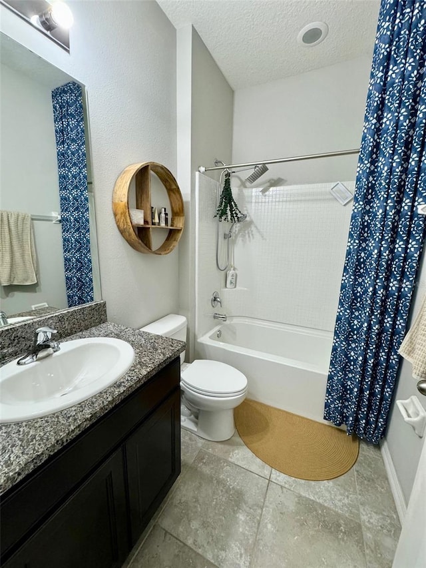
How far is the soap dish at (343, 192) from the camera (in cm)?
206.2
